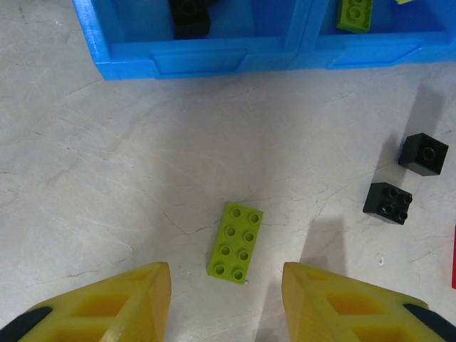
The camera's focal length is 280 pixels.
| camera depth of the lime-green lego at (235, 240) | 9 inches |
